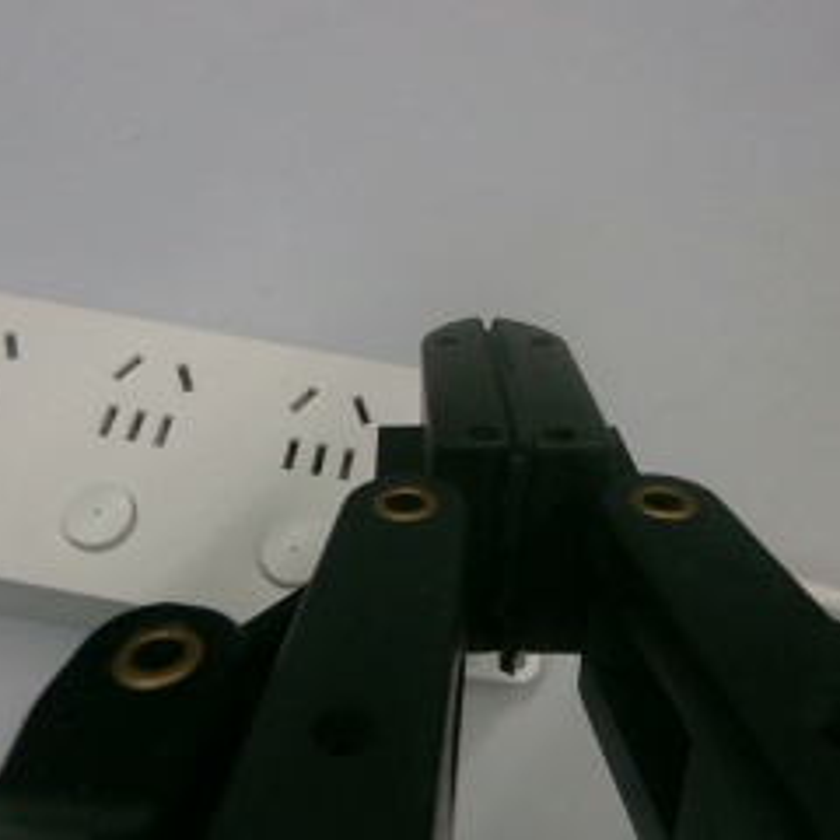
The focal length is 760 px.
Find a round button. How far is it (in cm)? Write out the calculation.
Position in the image: (103, 509)
Opposite edges: (75, 544), (127, 492)
Span in the image = sqrt((127 - 75)**2 + (544 - 492)**2) = 74 px
True span ~ 1.5 cm
Distance from the camera = focal length * true span / span in the image = 760 * 1.5 / 74 = 15.4 cm
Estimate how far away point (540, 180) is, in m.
0.26
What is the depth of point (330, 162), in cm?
25.9
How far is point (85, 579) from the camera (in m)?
0.15
